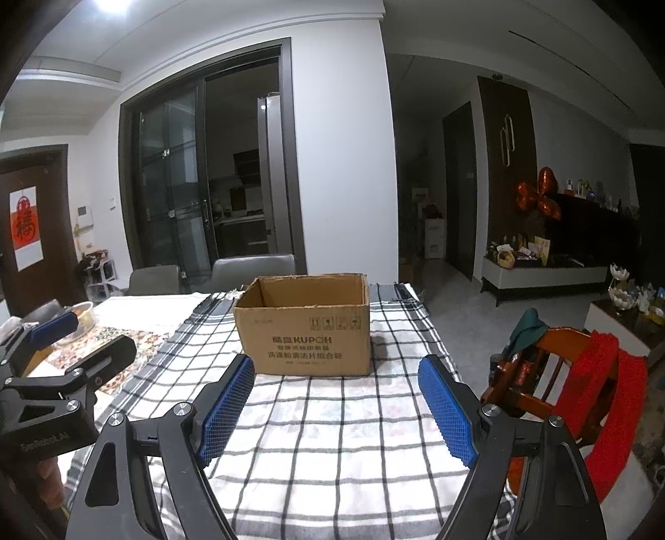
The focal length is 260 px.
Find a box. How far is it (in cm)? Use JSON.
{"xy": [305, 328], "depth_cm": 41.4}
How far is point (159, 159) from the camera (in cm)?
148.5
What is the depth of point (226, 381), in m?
0.093
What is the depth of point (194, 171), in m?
1.531
